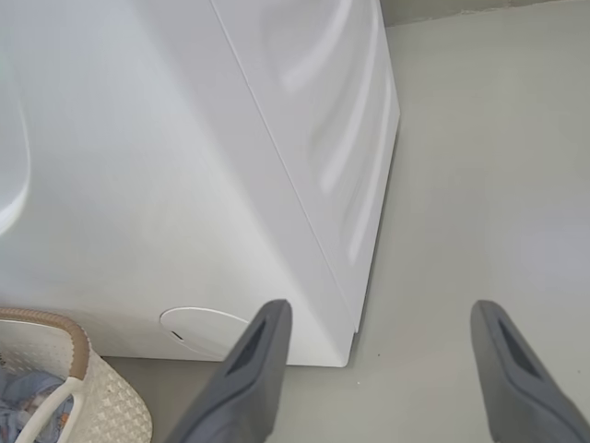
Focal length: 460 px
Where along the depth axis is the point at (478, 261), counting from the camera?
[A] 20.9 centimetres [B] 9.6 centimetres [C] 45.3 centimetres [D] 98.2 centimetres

[C] 45.3 centimetres

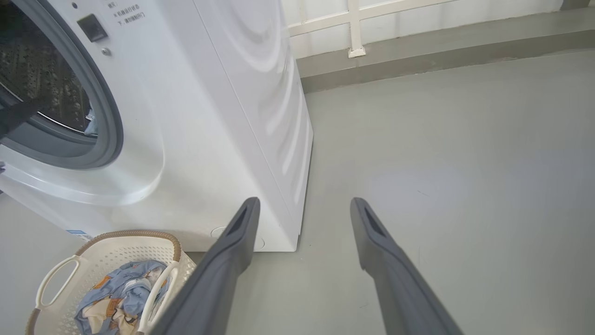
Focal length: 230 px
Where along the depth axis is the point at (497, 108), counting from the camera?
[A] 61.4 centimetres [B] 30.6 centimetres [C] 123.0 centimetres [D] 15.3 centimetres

[A] 61.4 centimetres

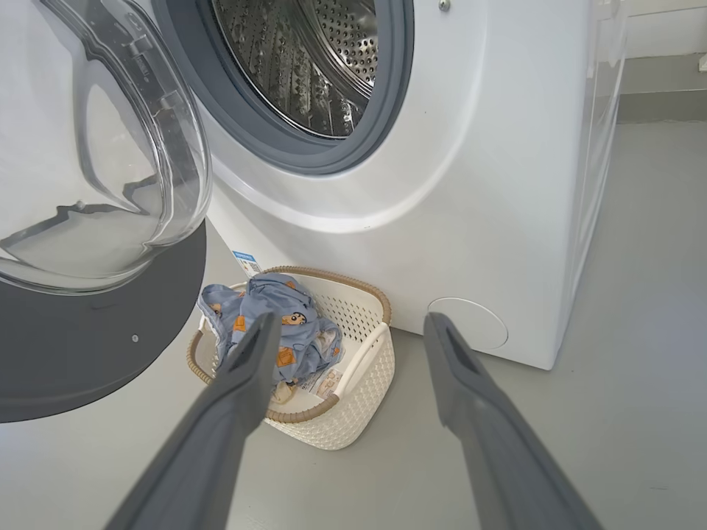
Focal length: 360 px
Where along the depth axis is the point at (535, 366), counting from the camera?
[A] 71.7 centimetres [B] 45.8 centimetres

[B] 45.8 centimetres

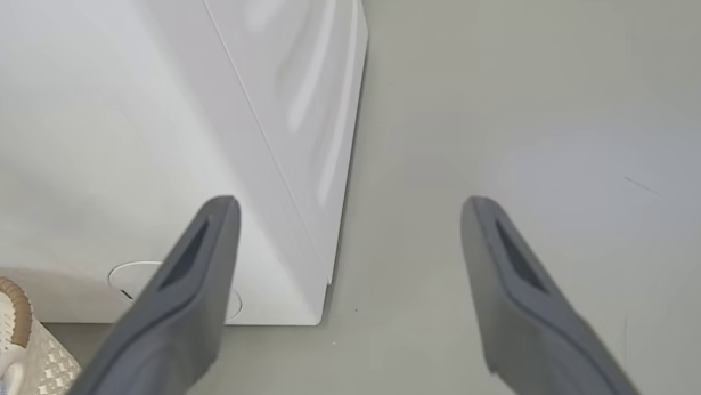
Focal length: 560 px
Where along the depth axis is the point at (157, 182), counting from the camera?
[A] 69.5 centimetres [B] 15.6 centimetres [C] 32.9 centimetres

[C] 32.9 centimetres

